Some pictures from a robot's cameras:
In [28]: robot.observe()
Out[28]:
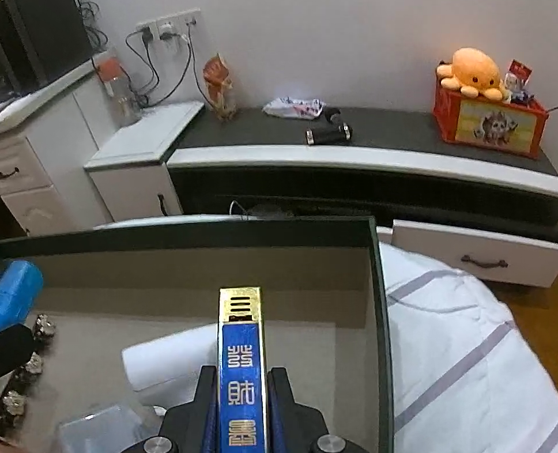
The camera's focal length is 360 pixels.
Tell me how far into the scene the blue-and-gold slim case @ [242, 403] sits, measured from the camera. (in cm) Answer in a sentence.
By my estimate, the blue-and-gold slim case @ [242, 403] is 9.5 centimeters from the camera.
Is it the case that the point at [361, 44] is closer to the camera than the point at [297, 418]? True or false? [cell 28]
false
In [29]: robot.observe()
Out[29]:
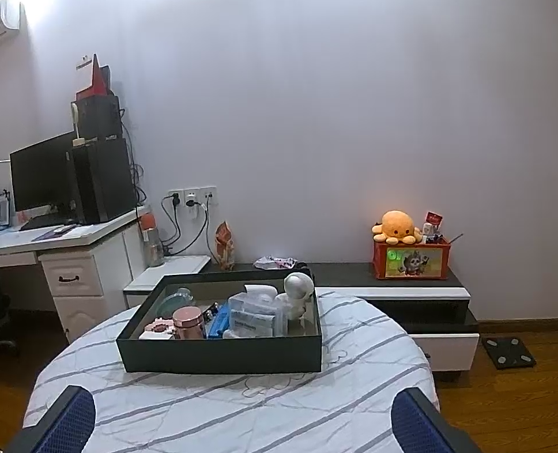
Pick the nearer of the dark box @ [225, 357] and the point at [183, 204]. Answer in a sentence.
Looking at the dark box @ [225, 357] and the point at [183, 204], what sits nearer the lens is the dark box @ [225, 357].
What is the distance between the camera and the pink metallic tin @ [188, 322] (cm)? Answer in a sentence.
The distance from the camera to the pink metallic tin @ [188, 322] is 48.1 centimeters.
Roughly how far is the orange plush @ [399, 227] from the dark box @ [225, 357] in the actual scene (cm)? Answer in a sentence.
Measured in 3D, the distance from the orange plush @ [399, 227] to the dark box @ [225, 357] is 114.9 centimeters.
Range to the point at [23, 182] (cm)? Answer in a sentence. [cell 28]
From where the picture was taken, the point at [23, 182] is about 89.0 centimeters away.
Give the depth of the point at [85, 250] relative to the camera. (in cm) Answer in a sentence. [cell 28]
The distance from the camera to the point at [85, 250] is 20.4 centimeters.
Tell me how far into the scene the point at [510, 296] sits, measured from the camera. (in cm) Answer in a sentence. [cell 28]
The camera sees the point at [510, 296] at a depth of 96.9 centimeters.
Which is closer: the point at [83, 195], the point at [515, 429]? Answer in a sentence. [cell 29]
Of the point at [83, 195] and the point at [515, 429], the lower depth value goes to the point at [515, 429].
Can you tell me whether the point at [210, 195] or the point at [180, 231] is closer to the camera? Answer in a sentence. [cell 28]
Of the point at [210, 195] and the point at [180, 231], the one in front from the camera's view is the point at [180, 231].
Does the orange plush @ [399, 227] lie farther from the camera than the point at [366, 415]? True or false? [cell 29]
true
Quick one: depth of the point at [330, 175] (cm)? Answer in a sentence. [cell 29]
The point at [330, 175] lies at roughly 160.7 centimeters from the camera.
